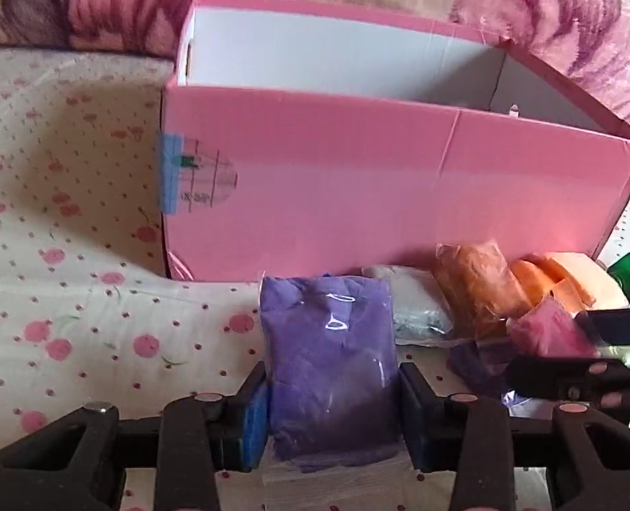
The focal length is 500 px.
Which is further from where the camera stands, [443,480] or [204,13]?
[204,13]

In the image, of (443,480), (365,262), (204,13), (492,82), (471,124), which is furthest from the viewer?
(492,82)

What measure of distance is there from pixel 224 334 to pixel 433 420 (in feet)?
0.469

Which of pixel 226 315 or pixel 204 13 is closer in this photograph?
pixel 226 315

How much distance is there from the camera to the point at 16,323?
20.5 cm

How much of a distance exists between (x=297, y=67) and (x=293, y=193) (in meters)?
0.198

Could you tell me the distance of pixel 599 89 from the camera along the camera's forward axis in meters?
0.528

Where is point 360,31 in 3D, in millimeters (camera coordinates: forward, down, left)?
(376, -181, -35)

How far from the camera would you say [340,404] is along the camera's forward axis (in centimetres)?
12.6

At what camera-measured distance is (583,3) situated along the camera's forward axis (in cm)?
47.1

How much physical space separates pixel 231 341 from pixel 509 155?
16.4 centimetres

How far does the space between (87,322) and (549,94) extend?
358 millimetres

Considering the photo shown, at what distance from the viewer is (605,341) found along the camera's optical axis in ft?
0.678

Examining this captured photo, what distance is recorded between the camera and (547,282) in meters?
0.261

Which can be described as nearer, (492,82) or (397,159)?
(397,159)

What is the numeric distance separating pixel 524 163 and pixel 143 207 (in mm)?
221

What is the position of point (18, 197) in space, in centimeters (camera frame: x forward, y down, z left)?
(28.1, -3.7, 19.1)

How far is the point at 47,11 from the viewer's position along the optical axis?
0.463 meters

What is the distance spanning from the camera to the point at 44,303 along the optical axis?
21.9 centimetres

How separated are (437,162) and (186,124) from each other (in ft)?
0.385

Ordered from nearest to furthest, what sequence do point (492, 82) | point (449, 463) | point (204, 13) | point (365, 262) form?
point (449, 463) < point (365, 262) < point (204, 13) < point (492, 82)

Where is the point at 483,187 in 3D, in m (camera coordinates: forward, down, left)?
(0.248, -0.035, -0.087)

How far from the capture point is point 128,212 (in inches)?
11.37
